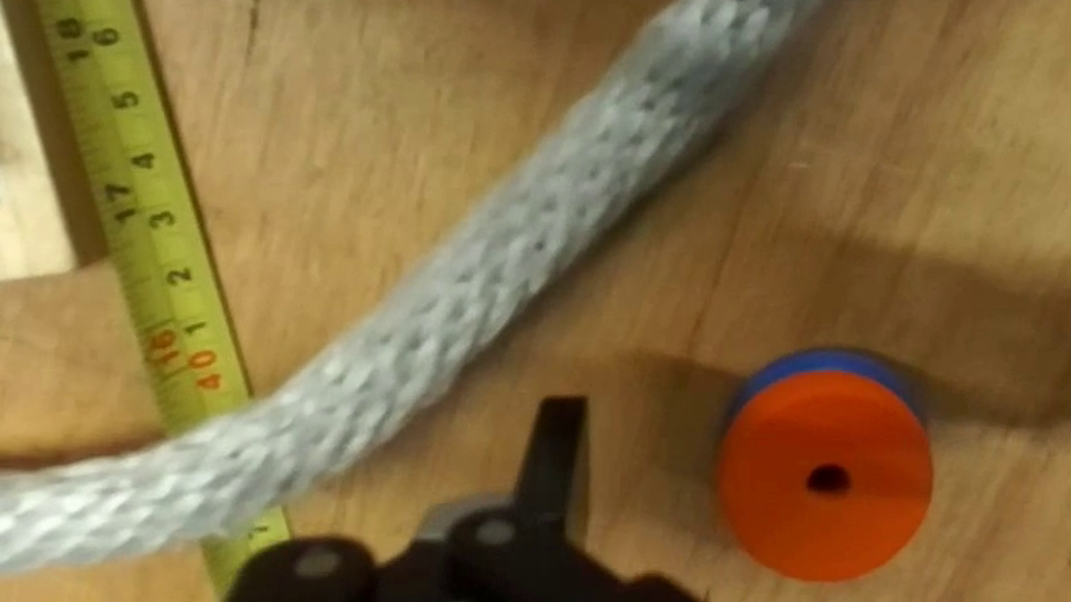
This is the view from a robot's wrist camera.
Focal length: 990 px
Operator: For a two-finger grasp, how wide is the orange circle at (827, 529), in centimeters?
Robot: 3.8 centimeters
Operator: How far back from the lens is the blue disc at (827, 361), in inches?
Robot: 7.1 inches
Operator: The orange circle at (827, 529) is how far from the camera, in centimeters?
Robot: 17.6 centimeters
